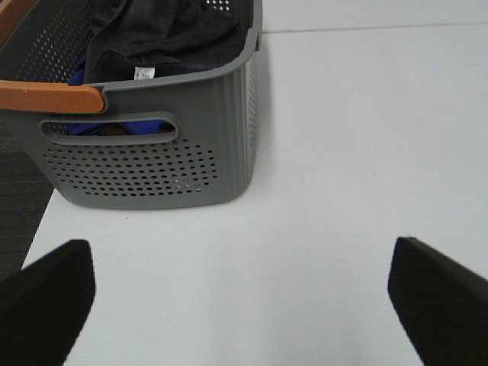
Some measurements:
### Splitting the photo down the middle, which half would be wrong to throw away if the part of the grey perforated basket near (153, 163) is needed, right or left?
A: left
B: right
A: left

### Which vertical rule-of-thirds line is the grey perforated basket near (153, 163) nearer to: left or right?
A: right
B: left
B: left

